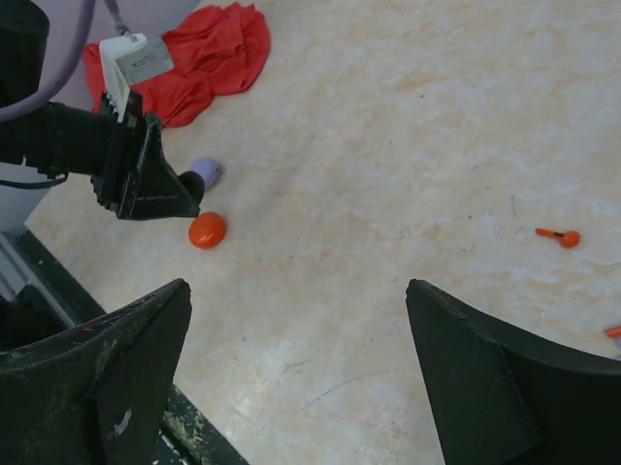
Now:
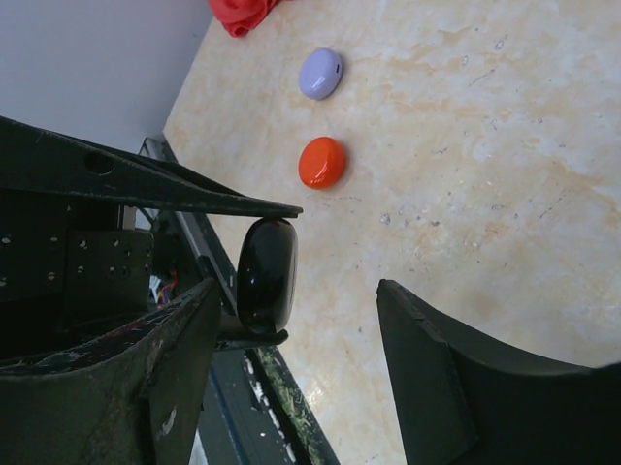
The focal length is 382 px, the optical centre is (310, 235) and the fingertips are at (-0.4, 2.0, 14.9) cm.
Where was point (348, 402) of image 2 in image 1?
[238, 396]
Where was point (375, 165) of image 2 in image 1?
[247, 228]
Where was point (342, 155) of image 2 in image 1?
[222, 224]
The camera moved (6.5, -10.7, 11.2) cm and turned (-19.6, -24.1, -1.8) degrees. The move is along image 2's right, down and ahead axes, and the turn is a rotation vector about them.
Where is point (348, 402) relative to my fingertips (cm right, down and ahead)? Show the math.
In image 1: (238, 396)
Lens distortion: small
Without the rotation = (238, 396) rotated by (19.6, 24.1, 1.8) degrees = (399, 256)
Disparity in y = 256 - 402 = -146 px
Pixels from centre = 256 - 235 = 21 px
Depth = (focal length * move down - pixels from centre * move ahead) / disparity = (382 * (-10.7) - 21 * 11.2) / (-146) = (-4087.4 - 235.2) / (-146) = -4322.6 / (-146) = 29.6 cm
Right of the camera ~ 3.0 cm
Down from the camera ~ 13.1 cm
From the fingertips = (right, down, depth) - fingertips = (3.0, 13.1, 29.6) - (-0.4, 2.0, 14.9) = (3.4, 11.1, 14.7) cm
If I closed now, would that point be between the fingertips? no
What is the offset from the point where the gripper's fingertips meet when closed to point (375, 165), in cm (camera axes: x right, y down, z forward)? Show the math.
In image 1: (247, 228)
Lens distortion: small
Without the rotation = (247, 228) rotated by (19.6, 24.1, 1.8) degrees = (416, 88)
Disparity in y = 88 - 165 = -77 px
Pixels from centre = 88 - 235 = -147 px
Depth = (focal length * move down - pixels from centre * move ahead) / disparity = (382 * (-10.7) - (-147) * 11.2) / (-77) = (-4087.4 - (-1646.4)) / (-77) = -2441 / (-77) = 31.7 cm
Right of the camera = (x - centre x) * depth / focal length = (375 - 310) * 31.7 / 382 = 5.4 cm
Down from the camera = (y - centre y) * depth / focal length = (165 - 235) * 31.7 / 382 = -5.8 cm
From the fingertips = (right, down, depth) - fingertips = (5.4, -5.8, 31.7) - (-0.4, 2.0, 14.9) = (5.8, -7.8, 16.8) cm
If I closed now, would that point be between the fingertips? no
